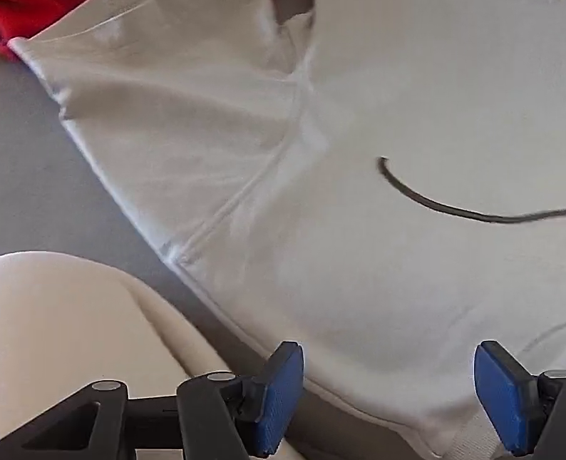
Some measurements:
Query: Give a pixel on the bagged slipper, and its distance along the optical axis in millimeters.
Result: I don't see the bagged slipper anywhere in the frame.
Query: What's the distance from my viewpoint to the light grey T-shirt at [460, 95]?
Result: 301 millimetres
